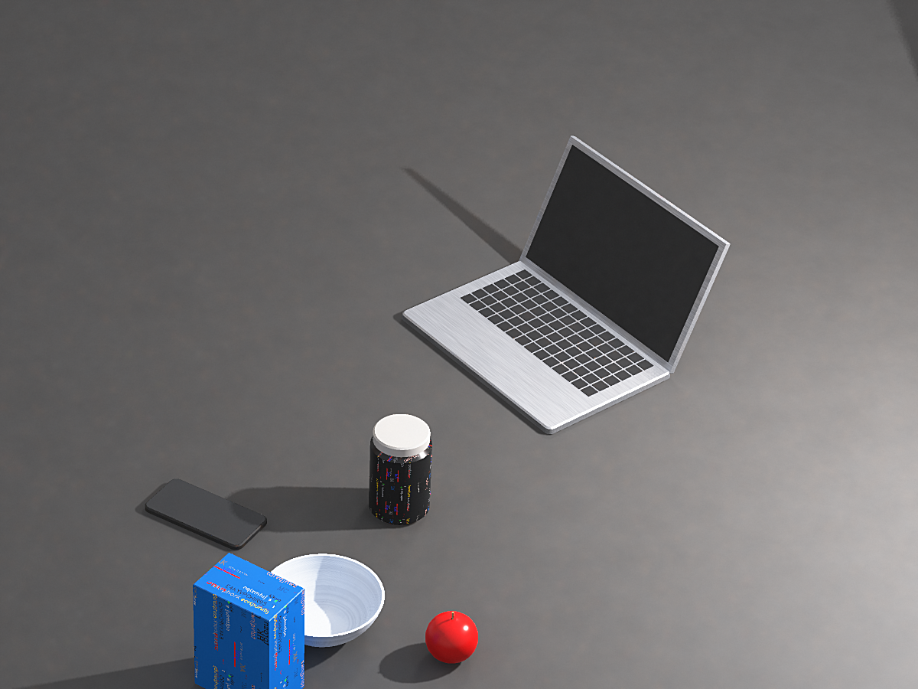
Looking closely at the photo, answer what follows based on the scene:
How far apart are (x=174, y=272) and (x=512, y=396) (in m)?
0.522

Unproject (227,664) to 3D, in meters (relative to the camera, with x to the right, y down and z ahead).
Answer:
(-0.258, 0.356, 3.357)

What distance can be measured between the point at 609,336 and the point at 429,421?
292 mm

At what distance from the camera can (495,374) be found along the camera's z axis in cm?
387.2

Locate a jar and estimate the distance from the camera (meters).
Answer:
(400, 469), 3.586 meters

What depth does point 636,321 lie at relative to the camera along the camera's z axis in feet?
12.895

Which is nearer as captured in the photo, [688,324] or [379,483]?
[379,483]

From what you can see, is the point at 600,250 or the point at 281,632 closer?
the point at 281,632

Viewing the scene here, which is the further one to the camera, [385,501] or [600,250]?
[600,250]

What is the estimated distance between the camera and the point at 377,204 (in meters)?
4.195

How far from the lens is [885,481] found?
3.747 metres

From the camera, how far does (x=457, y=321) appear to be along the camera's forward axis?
396.1 cm

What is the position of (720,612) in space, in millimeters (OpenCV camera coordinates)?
(307, 315, 3540)

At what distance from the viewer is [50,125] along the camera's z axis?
4.325 m

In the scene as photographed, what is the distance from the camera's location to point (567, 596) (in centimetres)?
355.2

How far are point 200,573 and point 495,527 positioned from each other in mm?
363

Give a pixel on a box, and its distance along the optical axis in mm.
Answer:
(248, 628), 3304 mm

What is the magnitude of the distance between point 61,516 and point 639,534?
27.54 inches

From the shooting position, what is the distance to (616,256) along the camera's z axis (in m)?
3.956
